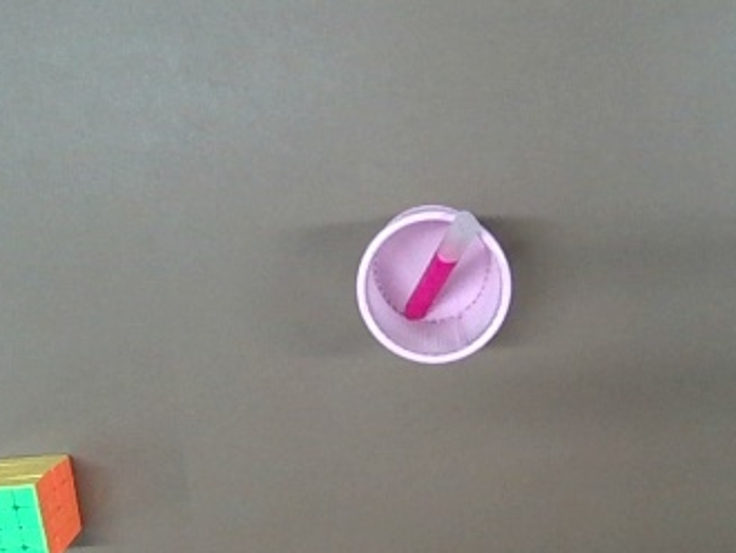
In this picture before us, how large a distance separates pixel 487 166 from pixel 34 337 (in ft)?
1.103

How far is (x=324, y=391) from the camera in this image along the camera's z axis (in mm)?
615

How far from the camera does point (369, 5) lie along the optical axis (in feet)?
1.894

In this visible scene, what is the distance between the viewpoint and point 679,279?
59.1cm

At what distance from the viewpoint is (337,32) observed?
581 millimetres

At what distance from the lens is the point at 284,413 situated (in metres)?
0.619

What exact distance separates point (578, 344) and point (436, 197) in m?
0.144

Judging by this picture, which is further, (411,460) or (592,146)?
(411,460)

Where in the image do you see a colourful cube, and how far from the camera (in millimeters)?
[14,511], 579 millimeters

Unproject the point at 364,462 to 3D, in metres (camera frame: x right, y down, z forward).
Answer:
(-0.002, 0.135, 0.621)

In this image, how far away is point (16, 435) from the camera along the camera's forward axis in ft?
2.073

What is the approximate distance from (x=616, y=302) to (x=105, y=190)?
35.8 cm

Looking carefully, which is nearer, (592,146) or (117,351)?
(592,146)

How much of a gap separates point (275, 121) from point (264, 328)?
14.1 centimetres

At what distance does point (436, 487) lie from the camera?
621 millimetres

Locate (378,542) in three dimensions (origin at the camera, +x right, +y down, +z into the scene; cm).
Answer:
(0.8, 19.8, 62.9)

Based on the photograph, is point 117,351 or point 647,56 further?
point 117,351

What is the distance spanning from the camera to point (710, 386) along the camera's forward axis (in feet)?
1.967
